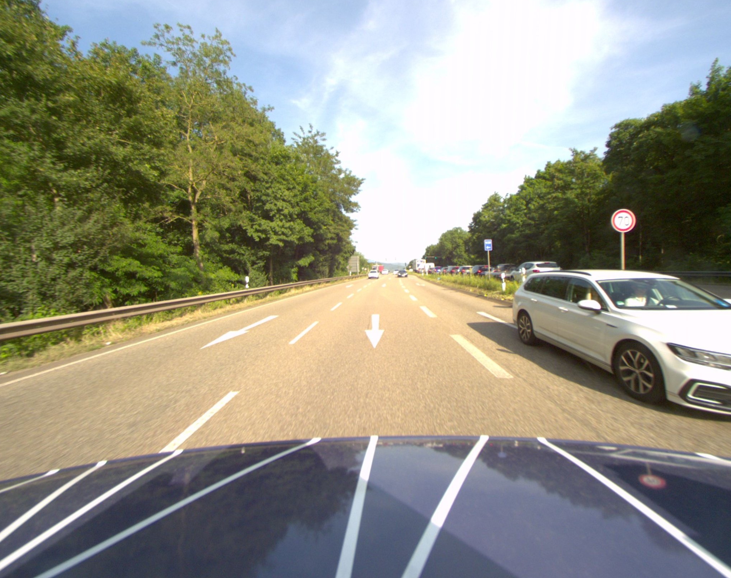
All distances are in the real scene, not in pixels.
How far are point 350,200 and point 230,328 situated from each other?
31.7 metres

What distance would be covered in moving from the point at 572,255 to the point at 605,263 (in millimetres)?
10414

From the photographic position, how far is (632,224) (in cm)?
819

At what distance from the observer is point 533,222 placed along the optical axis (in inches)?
2154

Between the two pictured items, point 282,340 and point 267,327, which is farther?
point 267,327

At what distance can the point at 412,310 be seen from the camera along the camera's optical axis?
13.0 m

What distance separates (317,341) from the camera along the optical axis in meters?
7.98

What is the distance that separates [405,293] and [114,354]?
54.8 feet

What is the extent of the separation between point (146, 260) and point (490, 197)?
59876 millimetres

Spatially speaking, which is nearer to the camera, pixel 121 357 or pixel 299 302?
pixel 121 357

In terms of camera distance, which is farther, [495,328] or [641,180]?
[641,180]

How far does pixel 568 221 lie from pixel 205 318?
131ft

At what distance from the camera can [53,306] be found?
9225 millimetres

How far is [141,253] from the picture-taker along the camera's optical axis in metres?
21.1

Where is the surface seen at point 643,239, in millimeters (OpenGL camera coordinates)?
(30587, 5475, -34519)

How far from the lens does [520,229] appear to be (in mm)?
48880

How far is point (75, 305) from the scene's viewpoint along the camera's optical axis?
31.0 ft

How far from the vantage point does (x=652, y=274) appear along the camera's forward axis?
74.7 ft

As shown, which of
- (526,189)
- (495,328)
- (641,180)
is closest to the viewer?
(495,328)

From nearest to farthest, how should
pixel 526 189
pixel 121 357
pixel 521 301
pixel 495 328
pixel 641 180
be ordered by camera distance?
pixel 521 301, pixel 121 357, pixel 495 328, pixel 641 180, pixel 526 189

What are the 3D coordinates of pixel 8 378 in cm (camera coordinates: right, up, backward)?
(-591, -147, -567)

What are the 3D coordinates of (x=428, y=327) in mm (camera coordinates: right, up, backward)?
(1838, -1074, -9260)

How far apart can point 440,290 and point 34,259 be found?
21.0 meters
